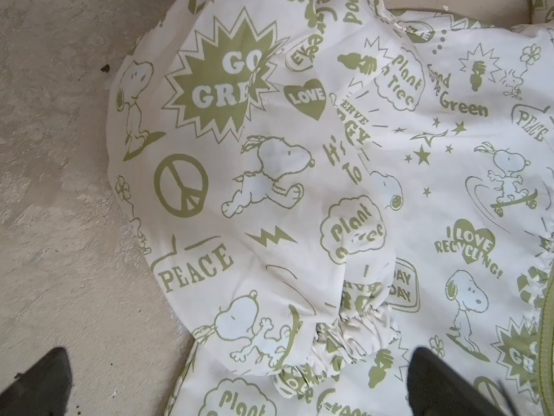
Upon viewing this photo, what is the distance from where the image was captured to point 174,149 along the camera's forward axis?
0.542 ft

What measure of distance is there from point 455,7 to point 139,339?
36.9cm

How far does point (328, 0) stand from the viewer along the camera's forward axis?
0.198 meters

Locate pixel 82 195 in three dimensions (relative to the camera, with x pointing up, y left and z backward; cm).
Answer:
(0.8, 12.5, -20.6)

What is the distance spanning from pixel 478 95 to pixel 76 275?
1.079 ft

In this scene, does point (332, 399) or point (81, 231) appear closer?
point (81, 231)

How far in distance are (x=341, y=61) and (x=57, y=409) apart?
211mm

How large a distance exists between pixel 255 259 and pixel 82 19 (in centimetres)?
19.8

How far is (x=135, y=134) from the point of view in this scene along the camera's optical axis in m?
0.170

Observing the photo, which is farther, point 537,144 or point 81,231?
point 537,144

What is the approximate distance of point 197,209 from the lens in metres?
0.170

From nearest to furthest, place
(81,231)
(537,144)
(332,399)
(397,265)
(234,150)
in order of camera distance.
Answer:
1. (234,150)
2. (81,231)
3. (332,399)
4. (397,265)
5. (537,144)

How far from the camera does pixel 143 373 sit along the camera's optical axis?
8.18 inches

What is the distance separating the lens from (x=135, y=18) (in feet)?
0.749

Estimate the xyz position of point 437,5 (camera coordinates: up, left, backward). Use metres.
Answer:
(0.173, -0.144, -0.316)

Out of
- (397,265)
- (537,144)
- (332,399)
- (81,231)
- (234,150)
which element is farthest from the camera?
(537,144)

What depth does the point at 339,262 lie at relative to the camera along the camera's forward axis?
191mm

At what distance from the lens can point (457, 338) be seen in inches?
10.84

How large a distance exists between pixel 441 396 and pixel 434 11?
32.3cm

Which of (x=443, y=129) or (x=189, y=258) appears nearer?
(x=189, y=258)

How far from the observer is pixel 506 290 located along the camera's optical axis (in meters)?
0.295

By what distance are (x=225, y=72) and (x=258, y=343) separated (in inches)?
5.17

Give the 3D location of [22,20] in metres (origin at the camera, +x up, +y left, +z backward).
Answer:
(0.119, 0.173, -0.204)
